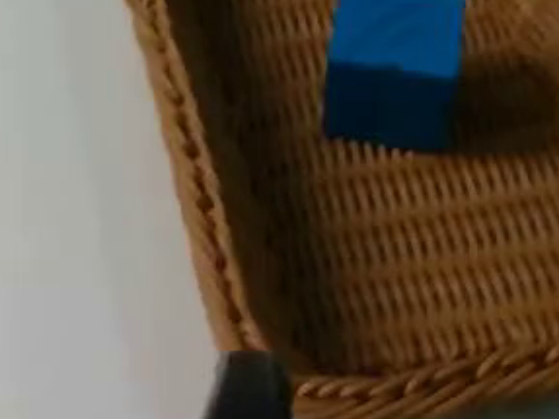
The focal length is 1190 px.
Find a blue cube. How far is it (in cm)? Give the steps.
Position in the image: (396, 45)
Opposite edges: (328, 52), (459, 70)
Apparent size = √((459 − 328)² + (70 − 52)²) = 132 px
Real size ≈ 5.0 cm
Distance from the camera = focal length × real size / apparent size = 1190 × 5.0 / 132 = 45.1 cm
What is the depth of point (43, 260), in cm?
48.0
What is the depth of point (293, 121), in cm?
51.0
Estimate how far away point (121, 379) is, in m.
0.45
